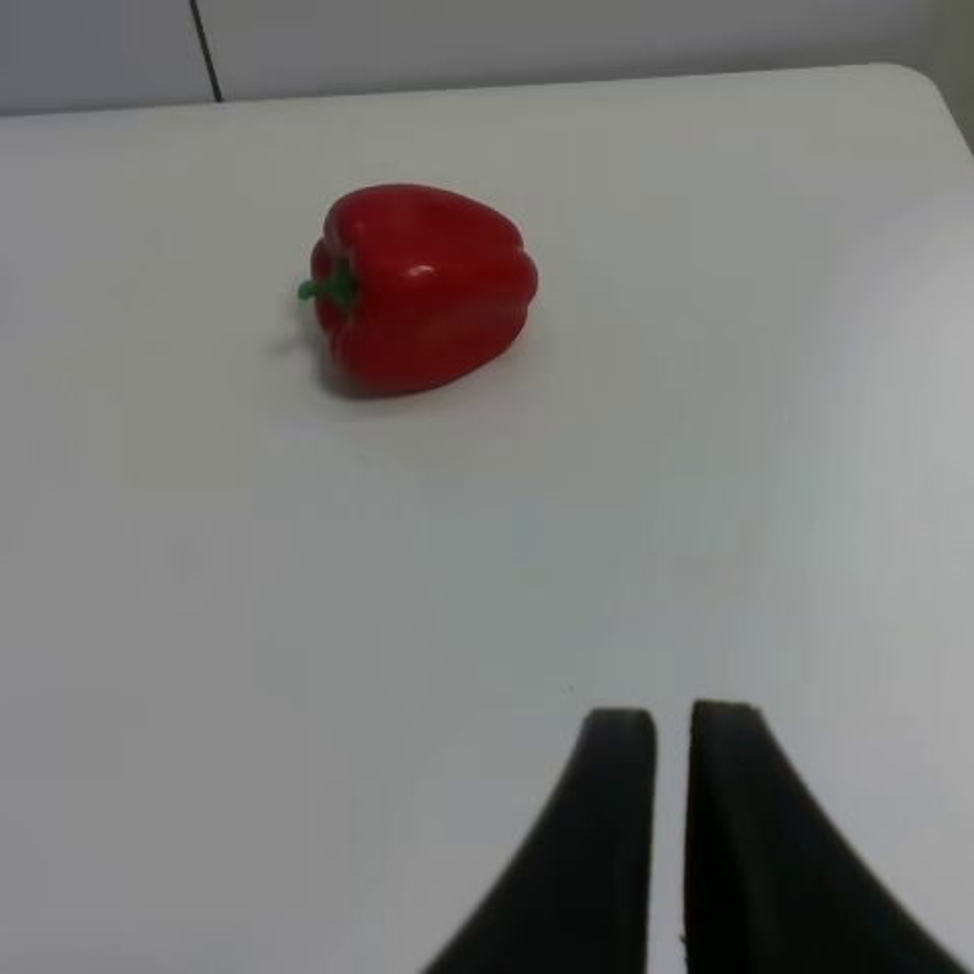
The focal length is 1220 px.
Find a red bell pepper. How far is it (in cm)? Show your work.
Position in the image: (421, 283)
Edge pixels: (322, 327), (515, 228)
Size in pixels = sqrt((515 - 322)**2 + (327 - 228)**2) = 217 px
True size ~ 9.0 cm
Distance = focal length * true size / size in pixels = 1220 * 9.0 / 217 = 50.6 cm
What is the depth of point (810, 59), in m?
0.69
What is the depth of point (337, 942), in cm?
37.7
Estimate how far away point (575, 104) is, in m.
0.67
